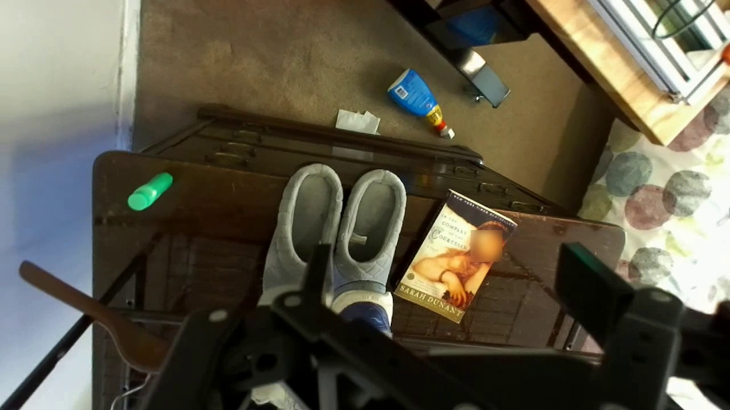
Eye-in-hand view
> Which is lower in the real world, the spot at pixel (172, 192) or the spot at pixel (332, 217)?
spot at pixel (172, 192)
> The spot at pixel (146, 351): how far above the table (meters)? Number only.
0.230
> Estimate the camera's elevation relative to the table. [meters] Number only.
0.629
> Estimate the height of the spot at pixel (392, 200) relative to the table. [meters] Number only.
0.030
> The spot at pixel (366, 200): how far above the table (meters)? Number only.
0.028
